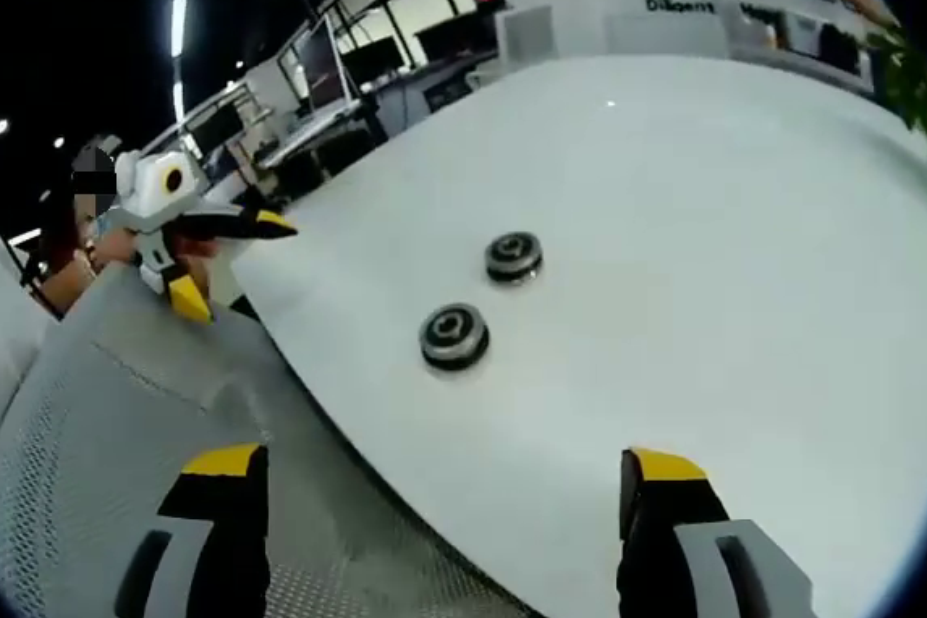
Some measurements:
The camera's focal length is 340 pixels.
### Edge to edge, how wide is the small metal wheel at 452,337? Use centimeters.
4.0 centimeters.

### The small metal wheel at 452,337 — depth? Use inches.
7.9 inches.

